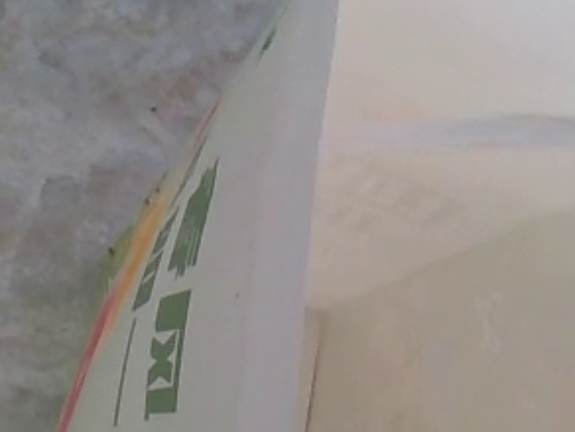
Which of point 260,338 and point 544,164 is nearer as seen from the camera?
point 260,338

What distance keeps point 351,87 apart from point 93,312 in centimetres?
18.7

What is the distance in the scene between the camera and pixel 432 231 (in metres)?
0.250

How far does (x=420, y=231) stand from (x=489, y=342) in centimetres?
4.0

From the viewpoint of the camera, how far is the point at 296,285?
81 mm

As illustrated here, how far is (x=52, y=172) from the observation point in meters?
0.344

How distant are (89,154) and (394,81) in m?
0.203

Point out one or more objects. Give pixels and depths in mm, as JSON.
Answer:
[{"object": "paper bag", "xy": [258, 314], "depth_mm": 84}]

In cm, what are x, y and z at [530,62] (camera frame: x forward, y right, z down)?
(18.4, 5.4, -3.4)

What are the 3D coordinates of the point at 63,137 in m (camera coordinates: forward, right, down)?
(0.352, -0.103, -0.036)

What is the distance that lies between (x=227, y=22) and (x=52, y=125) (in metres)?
0.116

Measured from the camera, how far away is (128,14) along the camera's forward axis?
38.9cm

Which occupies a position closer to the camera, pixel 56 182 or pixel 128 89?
pixel 56 182

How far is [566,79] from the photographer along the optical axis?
0.621 ft

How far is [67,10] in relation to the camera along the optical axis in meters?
0.374

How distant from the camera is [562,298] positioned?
0.223 m

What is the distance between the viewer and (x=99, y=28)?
0.379 meters

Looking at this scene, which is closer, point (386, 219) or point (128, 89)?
point (386, 219)
